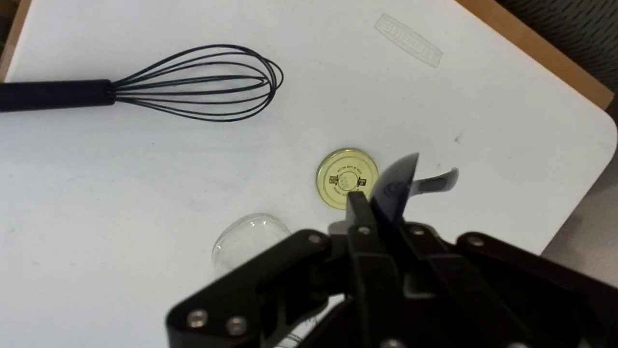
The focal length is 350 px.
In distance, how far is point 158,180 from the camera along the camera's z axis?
35.1cm

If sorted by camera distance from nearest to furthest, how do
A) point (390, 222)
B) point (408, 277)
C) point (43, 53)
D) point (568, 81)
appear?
point (408, 277)
point (390, 222)
point (43, 53)
point (568, 81)

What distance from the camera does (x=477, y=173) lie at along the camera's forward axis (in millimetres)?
405

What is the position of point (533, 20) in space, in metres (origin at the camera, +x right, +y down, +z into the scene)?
(0.275, -0.190, 0.434)

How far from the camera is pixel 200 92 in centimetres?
33.0

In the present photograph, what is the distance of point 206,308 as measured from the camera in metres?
0.086

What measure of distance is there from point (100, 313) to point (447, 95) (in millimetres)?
439

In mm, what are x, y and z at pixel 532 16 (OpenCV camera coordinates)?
(271, -193, 430)

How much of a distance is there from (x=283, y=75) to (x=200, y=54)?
77 mm

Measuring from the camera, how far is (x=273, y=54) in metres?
0.330

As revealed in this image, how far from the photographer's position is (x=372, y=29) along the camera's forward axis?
33.6 centimetres

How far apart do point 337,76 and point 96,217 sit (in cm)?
27.7

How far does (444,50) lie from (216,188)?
268 millimetres

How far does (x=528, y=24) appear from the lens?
0.441 meters

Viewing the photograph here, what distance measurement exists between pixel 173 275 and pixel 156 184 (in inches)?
4.13

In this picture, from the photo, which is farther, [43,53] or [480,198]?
[480,198]

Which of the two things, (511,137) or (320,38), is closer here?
(320,38)

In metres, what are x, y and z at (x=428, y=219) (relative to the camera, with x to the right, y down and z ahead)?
(0.140, 0.052, 0.414)

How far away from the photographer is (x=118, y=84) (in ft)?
1.028

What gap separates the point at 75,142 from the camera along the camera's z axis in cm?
32.8

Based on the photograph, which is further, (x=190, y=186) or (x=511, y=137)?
(x=511, y=137)

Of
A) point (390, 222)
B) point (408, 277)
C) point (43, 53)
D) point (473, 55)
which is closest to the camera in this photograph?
point (408, 277)

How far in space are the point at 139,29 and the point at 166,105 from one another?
0.220 ft
